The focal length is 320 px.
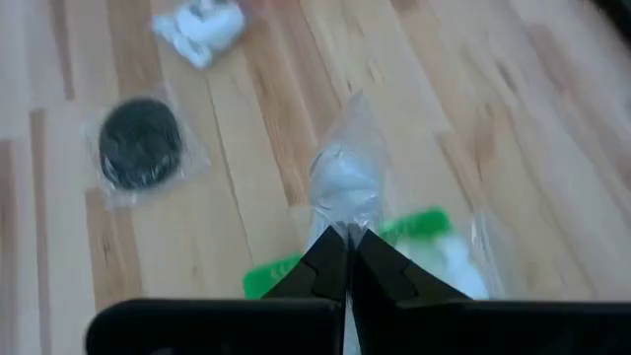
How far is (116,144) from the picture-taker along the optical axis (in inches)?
11.78

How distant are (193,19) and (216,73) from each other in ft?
0.185

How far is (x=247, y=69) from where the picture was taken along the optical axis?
0.335 meters

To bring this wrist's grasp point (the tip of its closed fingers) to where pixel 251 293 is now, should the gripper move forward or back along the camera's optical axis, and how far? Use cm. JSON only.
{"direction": "forward", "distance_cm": 10.6}

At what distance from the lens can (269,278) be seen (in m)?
0.221

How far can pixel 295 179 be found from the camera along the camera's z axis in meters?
0.299

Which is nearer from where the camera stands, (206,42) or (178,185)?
(178,185)

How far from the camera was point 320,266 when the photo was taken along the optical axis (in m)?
0.072

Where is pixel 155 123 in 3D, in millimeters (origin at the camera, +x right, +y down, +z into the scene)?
(-154, -54, 307)

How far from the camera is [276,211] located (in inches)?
11.39

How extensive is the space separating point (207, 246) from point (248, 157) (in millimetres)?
89

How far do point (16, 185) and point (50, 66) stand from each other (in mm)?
131

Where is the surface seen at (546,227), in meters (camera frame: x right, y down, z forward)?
(0.209, 0.043, 0.287)

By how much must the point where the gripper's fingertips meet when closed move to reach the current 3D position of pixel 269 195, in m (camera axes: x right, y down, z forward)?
(-0.052, -0.003, 0.185)

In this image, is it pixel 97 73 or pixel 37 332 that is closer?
pixel 37 332

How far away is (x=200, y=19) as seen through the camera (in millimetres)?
320

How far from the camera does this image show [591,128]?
1.039 ft

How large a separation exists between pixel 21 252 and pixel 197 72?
228mm

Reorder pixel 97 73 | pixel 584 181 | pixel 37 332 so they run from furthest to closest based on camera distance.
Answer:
1. pixel 97 73
2. pixel 584 181
3. pixel 37 332

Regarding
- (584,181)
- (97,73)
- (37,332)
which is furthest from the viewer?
(97,73)

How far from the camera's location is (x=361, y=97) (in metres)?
0.326

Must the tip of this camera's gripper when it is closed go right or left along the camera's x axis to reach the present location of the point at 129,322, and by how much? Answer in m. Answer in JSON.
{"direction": "left", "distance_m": 0.031}

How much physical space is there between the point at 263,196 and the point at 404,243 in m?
0.132

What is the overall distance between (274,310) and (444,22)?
1.318ft

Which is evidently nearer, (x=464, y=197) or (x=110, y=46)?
(x=464, y=197)

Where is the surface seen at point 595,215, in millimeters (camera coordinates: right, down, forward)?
(257, 33, 290)

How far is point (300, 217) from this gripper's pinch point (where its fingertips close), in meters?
0.181
